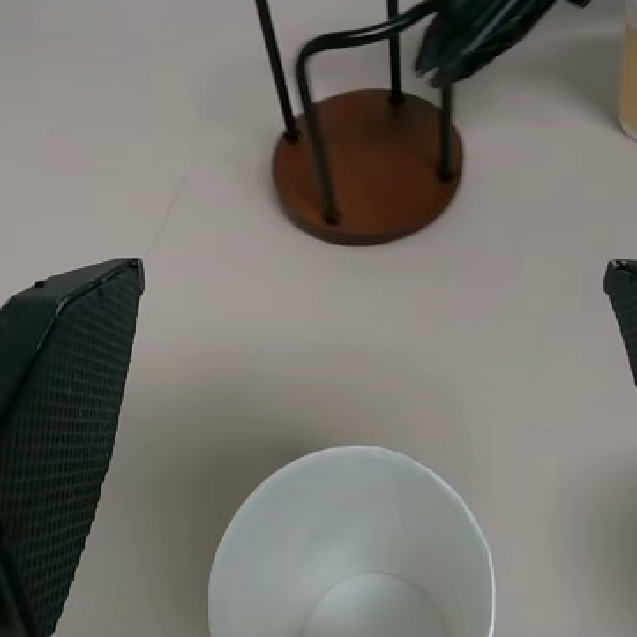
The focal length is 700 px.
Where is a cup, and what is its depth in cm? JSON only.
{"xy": [355, 551], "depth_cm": 24.7}
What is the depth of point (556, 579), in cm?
24.5
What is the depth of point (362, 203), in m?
0.370
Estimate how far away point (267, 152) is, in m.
0.421
